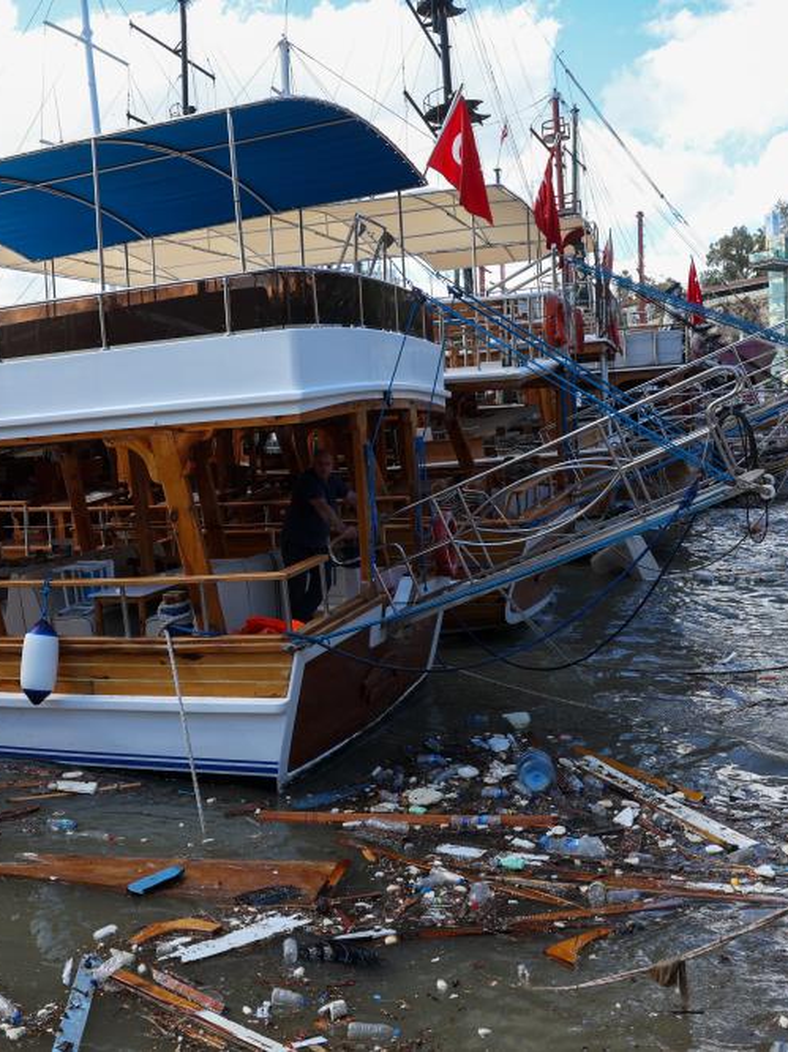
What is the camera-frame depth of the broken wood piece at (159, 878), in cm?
654.5
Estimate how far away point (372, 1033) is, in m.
4.891
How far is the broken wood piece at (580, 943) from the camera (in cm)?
553.9
